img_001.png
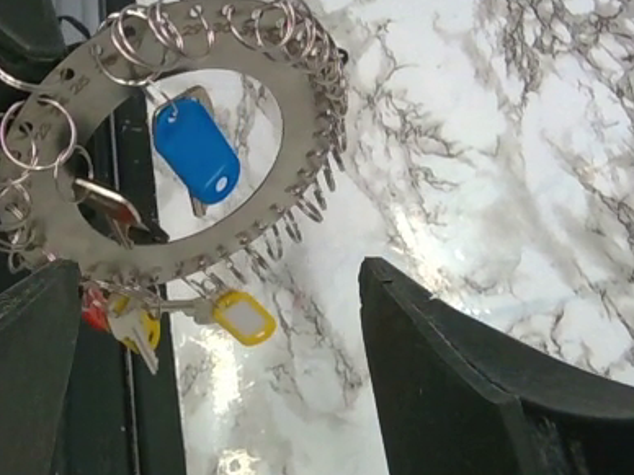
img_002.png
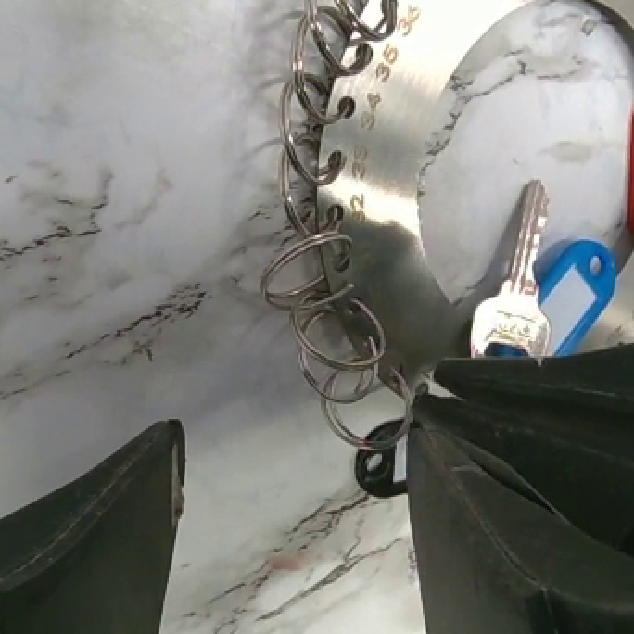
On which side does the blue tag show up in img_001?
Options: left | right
left
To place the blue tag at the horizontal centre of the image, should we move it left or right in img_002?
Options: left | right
left
